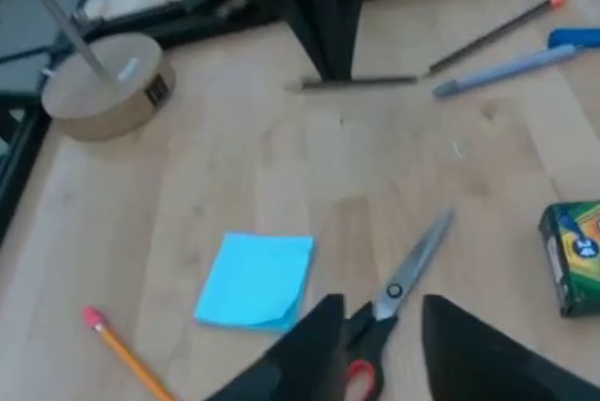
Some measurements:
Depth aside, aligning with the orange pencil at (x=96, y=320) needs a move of 20 centimeters to the left and 13 centimeters down.
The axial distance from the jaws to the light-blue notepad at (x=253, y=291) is 22 centimeters.
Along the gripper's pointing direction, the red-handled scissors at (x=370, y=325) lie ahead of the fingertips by 18 centimeters.
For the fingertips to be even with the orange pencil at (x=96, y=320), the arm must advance 22 centimeters.
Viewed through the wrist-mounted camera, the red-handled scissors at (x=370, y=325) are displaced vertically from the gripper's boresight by 11 centimeters down.
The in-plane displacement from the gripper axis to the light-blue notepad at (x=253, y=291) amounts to 8 centimeters to the left and 10 centimeters down.
